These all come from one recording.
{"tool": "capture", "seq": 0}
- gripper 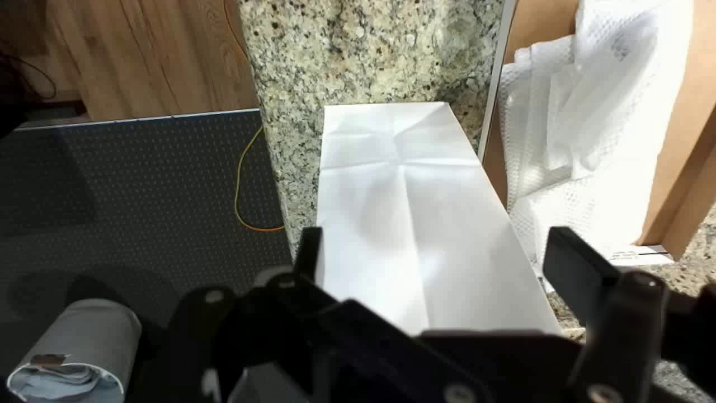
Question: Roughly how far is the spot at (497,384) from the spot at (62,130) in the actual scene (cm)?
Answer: 158.6 cm.

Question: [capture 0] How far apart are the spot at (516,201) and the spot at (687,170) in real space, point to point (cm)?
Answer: 21.8 cm.

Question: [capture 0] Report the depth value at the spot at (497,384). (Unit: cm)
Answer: 8.1 cm.

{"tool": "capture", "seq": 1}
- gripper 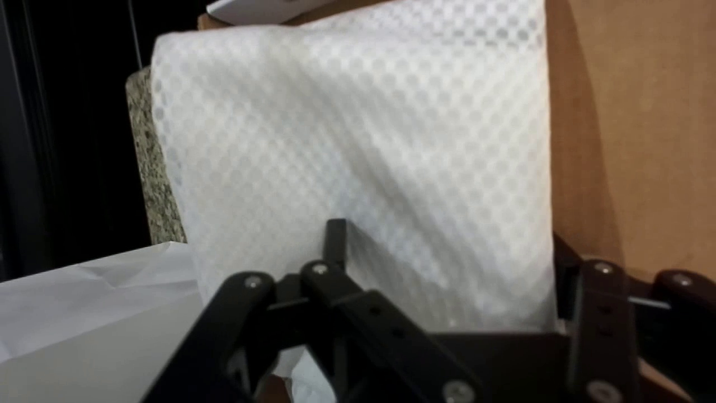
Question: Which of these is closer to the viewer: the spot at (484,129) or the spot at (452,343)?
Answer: The spot at (452,343).

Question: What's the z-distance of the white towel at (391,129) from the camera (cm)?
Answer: 13.3 cm.

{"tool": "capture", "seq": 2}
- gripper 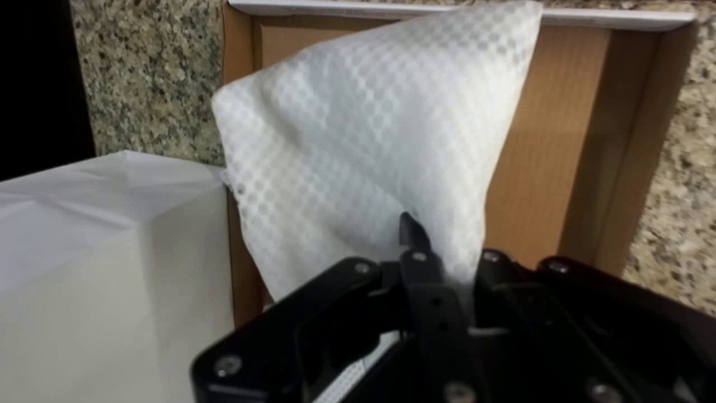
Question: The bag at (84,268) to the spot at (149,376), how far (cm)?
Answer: 12.9 cm.

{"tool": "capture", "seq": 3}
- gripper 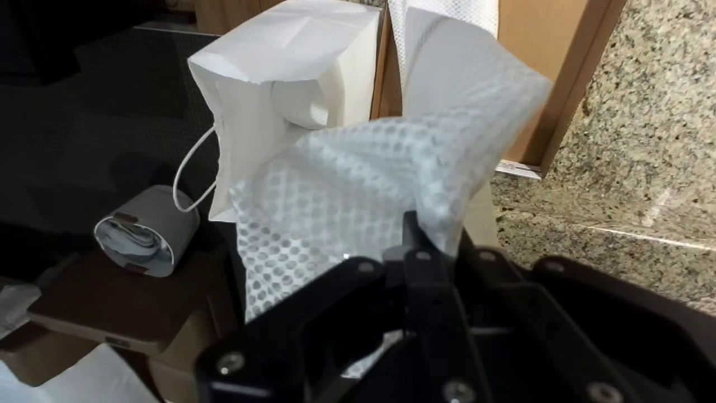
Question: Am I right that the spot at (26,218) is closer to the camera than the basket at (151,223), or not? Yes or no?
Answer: No.

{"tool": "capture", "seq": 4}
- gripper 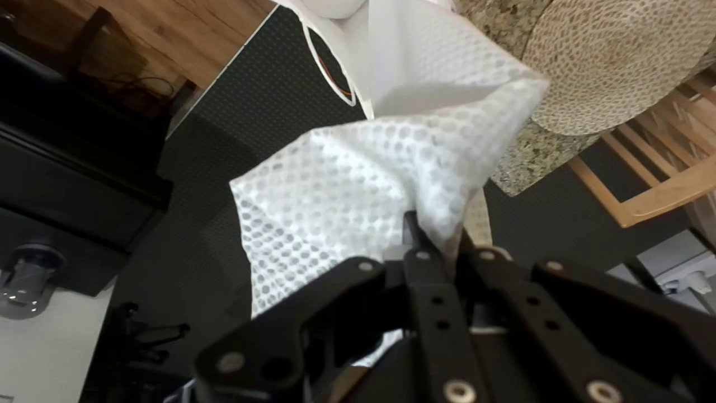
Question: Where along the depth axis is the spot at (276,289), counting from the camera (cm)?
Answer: 18.4 cm.

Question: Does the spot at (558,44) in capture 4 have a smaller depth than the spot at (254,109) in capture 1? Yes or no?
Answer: No.

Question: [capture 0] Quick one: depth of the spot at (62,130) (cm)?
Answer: 130.5 cm.

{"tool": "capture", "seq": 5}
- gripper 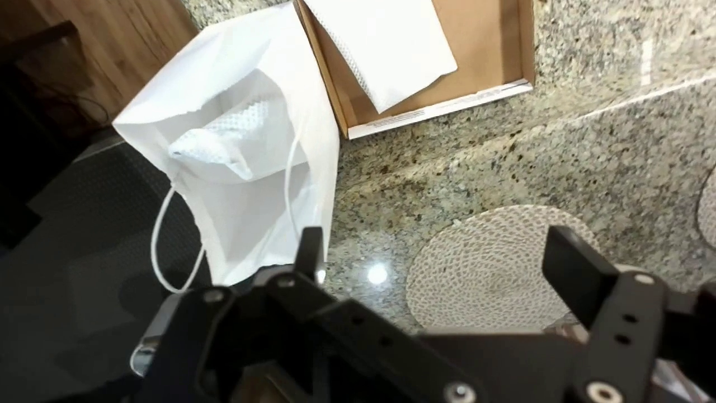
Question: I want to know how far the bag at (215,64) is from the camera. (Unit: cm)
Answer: 43.2 cm.

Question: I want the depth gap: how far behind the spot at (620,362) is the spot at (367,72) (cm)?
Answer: 56.8 cm.

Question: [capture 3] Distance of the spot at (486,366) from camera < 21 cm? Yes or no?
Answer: Yes.

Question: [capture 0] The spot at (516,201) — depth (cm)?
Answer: 52.6 cm.

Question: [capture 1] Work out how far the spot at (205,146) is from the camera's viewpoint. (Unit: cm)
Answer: 15.6 cm.

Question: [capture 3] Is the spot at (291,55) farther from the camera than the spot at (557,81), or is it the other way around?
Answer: The spot at (557,81).

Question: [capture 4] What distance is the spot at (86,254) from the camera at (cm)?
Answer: 108.1 cm.

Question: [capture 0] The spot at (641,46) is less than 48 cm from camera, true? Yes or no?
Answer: Yes.

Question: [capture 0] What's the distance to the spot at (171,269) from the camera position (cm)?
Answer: 167.5 cm.

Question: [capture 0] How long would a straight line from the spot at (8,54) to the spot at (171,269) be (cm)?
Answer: 89.1 cm.

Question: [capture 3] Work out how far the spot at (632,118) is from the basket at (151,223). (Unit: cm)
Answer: 188.0 cm.

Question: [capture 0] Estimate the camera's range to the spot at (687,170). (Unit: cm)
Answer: 51.9 cm.

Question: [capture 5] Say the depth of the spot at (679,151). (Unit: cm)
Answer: 67.3 cm.

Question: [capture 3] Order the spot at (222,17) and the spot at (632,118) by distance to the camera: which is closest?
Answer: The spot at (632,118).

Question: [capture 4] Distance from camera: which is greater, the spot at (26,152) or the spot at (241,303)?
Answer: The spot at (241,303).

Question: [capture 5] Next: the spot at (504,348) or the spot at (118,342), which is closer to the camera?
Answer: The spot at (504,348).

